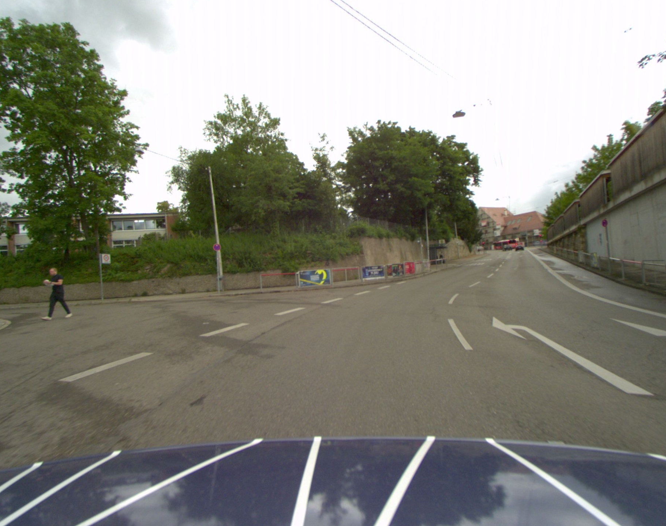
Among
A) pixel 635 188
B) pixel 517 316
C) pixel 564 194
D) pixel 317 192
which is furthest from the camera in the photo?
pixel 564 194

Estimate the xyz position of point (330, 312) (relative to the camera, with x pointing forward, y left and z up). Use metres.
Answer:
(12.24, 0.15, -1.81)

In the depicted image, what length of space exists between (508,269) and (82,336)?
32754mm

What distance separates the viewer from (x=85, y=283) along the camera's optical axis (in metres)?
22.7

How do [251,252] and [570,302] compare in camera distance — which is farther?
[251,252]

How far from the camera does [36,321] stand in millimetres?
12467

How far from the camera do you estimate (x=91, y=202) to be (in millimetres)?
22674

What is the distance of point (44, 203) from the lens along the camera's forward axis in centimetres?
2223

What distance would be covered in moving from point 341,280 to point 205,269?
977cm

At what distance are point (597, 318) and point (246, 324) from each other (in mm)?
9769

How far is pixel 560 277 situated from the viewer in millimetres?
21793

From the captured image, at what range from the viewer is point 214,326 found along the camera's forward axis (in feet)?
30.0

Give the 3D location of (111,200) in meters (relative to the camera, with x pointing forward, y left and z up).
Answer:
(23.31, 15.90, 4.45)

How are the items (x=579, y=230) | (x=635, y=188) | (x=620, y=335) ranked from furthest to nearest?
(x=579, y=230)
(x=635, y=188)
(x=620, y=335)

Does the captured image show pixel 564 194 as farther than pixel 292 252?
Yes

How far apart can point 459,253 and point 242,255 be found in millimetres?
55564

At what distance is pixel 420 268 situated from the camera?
1048 inches

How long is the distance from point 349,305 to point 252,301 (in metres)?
4.56

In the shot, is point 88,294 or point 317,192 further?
point 317,192

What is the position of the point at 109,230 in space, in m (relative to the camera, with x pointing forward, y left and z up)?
(28.25, 19.53, 2.85)

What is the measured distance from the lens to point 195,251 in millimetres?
24077

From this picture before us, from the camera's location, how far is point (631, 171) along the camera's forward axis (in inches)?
752

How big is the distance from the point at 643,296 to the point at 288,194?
67.8 feet
